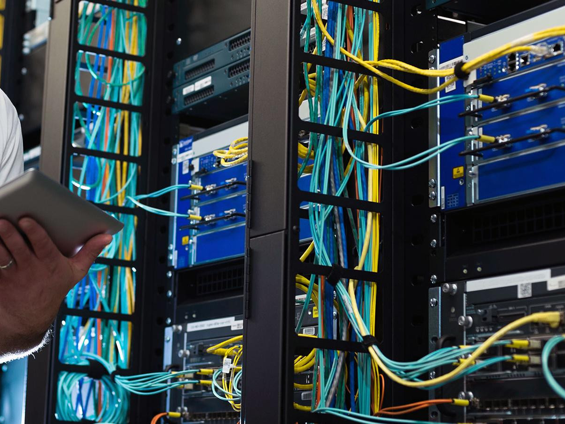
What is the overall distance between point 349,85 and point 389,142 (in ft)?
0.39

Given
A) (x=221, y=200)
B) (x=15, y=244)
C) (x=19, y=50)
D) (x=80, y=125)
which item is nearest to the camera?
(x=15, y=244)

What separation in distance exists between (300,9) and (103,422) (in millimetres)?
1151

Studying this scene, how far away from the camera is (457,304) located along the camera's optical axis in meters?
1.52

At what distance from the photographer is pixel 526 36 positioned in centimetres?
140

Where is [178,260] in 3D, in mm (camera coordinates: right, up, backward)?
(-258, -119, -2282)

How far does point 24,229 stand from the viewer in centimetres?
115

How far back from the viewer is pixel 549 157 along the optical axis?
139 centimetres

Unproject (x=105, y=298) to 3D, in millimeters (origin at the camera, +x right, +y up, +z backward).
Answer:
(-438, -214, -2285)

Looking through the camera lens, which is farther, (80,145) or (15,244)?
(80,145)

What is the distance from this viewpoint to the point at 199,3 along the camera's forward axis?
2.38 metres

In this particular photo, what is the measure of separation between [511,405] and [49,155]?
1.35 metres

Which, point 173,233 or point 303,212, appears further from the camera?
point 173,233

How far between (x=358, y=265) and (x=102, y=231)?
501mm

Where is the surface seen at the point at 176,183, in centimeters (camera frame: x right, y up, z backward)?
(-27, 7, -234)

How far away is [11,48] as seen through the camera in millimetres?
3557

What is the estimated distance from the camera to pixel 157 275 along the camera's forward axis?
2335 mm

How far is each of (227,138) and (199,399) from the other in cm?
60

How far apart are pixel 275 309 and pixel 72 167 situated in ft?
4.47

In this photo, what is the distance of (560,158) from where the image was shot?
1377 mm

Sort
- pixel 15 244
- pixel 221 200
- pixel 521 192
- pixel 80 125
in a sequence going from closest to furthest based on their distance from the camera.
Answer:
pixel 15 244, pixel 521 192, pixel 221 200, pixel 80 125

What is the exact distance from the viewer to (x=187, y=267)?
7.36ft
